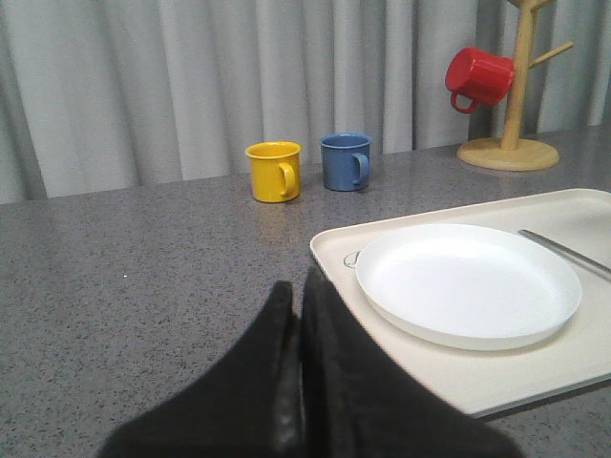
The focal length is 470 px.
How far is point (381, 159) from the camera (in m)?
0.800
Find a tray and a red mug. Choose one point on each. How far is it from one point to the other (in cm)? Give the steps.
Tray: pixel (480, 382), depth ≈ 31.6 cm
Red mug: pixel (480, 76), depth ≈ 67.2 cm
Gap across the image ≈ 33.1 cm
Depth gap = 67.2 − 31.6 = 35.6 cm
Distance = √(gap across the image² + depth gap²) = √(33.1² + 35.6²) = 48.6 cm
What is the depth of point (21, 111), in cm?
67.4
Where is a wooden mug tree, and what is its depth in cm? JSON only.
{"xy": [510, 152], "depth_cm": 75.7}
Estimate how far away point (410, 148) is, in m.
0.840
